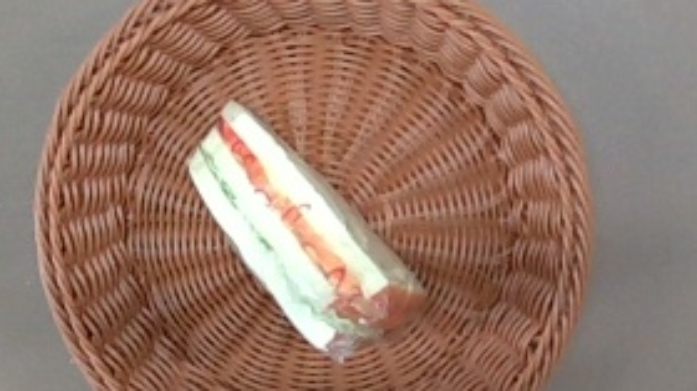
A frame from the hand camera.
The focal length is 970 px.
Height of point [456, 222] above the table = 15 millimeters.
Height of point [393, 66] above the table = 15 millimeters.
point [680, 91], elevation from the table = 0 millimeters.
